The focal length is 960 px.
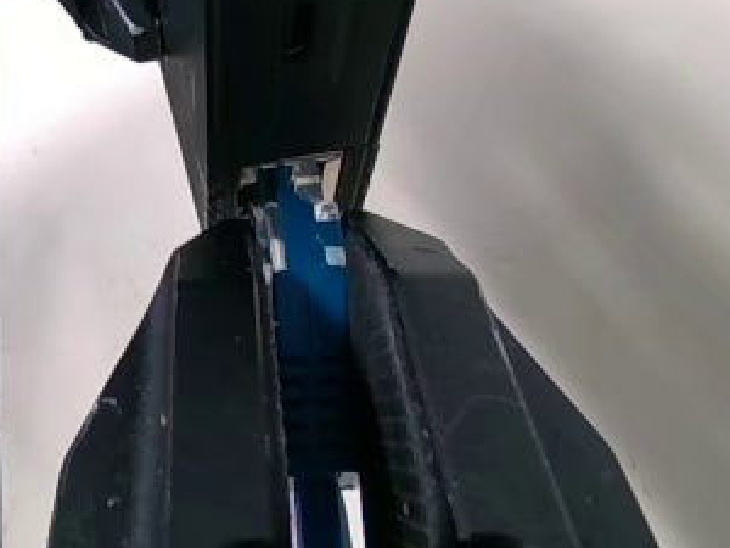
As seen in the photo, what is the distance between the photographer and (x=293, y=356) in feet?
0.27

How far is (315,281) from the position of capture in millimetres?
85

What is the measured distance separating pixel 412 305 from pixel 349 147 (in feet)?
0.08

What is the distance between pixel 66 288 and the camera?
318 mm

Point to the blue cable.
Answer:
(310, 393)

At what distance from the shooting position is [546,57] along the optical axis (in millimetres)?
288

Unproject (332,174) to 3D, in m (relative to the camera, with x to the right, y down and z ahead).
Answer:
(-0.003, -0.010, 0.099)

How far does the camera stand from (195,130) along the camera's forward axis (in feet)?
0.30

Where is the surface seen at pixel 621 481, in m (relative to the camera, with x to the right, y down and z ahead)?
(0.016, 0.013, 0.069)

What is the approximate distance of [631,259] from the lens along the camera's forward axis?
0.794ft

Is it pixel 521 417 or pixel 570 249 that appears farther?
pixel 570 249

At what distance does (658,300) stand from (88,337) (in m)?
0.17

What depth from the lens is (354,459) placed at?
3.19 inches

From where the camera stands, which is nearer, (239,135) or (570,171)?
(239,135)

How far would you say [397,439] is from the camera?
0.07 m

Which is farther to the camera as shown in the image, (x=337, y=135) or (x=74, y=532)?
(x=337, y=135)

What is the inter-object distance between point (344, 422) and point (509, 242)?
0.594 feet

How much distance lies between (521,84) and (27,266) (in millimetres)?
178
